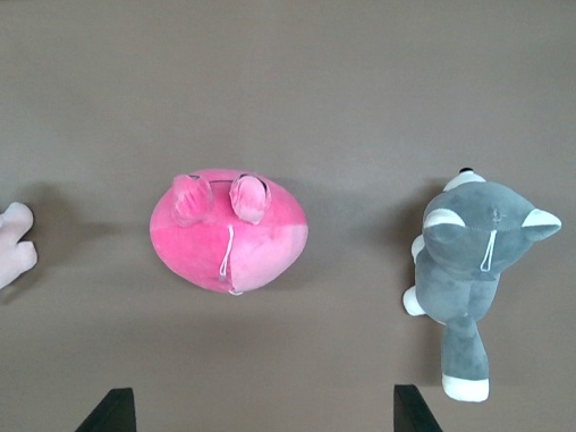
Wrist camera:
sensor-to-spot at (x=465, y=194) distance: 46.6 cm
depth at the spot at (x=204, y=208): 44.6 cm
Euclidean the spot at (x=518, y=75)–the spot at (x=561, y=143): 11.1 cm
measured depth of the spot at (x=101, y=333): 62.6 cm
